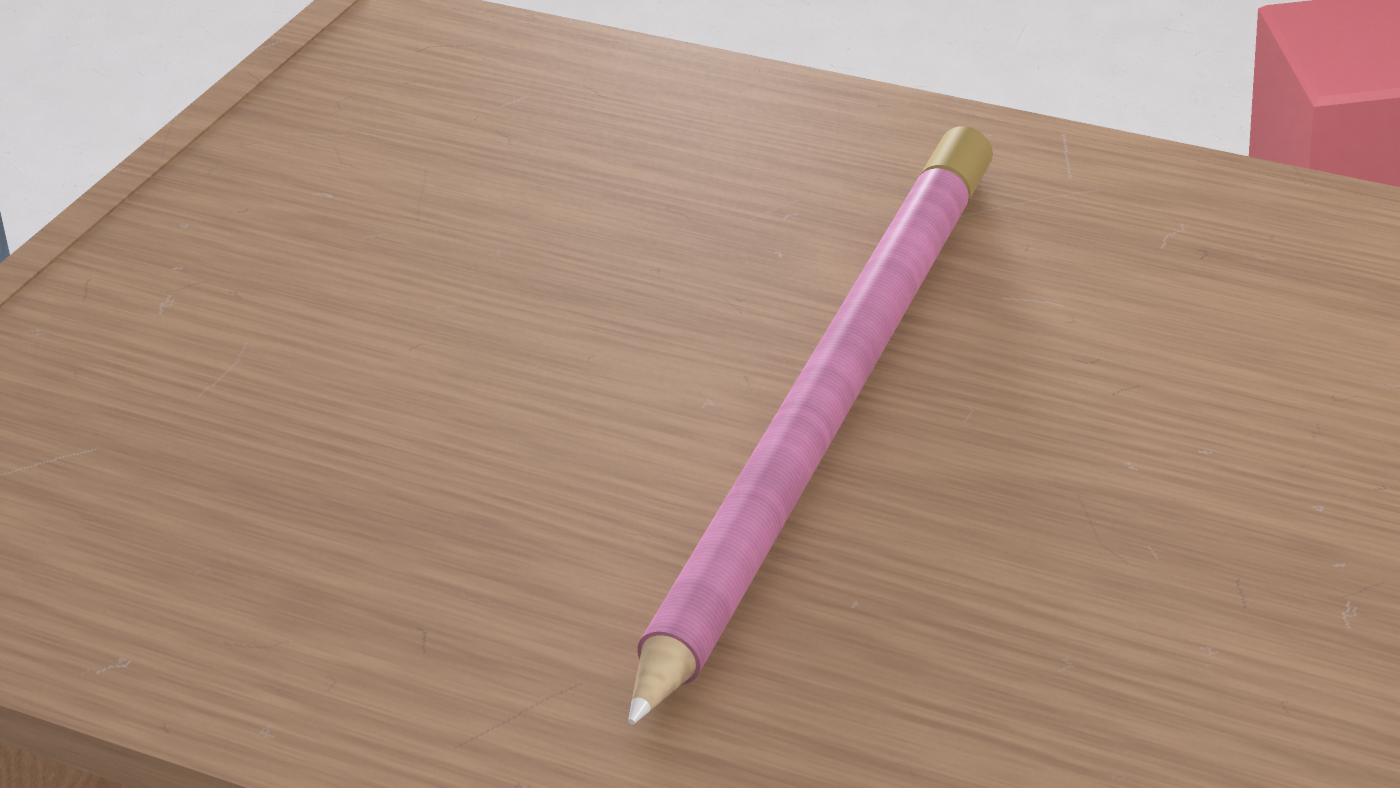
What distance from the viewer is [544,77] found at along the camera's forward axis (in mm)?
467

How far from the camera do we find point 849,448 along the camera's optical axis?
15.22 inches

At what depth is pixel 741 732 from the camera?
0.344 metres

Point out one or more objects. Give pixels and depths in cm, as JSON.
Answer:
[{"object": "pen", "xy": [805, 424], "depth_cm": 37.9}]

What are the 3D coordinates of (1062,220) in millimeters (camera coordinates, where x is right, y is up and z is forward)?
(51, 25, 427)

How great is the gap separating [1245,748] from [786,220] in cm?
12.3

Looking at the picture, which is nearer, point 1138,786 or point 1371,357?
point 1138,786

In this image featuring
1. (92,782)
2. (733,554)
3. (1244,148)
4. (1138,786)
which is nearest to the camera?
(1138,786)

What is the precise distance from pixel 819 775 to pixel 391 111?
16.2 centimetres

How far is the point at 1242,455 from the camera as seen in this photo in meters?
0.381

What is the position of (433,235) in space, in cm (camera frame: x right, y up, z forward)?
(-3.8, 2.3, 43.3)

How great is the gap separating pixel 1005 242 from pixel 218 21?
3.088 m

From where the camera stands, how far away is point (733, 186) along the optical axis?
439mm

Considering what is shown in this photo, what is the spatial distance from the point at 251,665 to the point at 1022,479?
9.9cm

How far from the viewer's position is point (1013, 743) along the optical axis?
34.1 cm

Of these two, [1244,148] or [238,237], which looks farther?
[1244,148]

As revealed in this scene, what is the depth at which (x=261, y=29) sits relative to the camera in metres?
3.407

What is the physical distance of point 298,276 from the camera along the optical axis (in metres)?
0.426
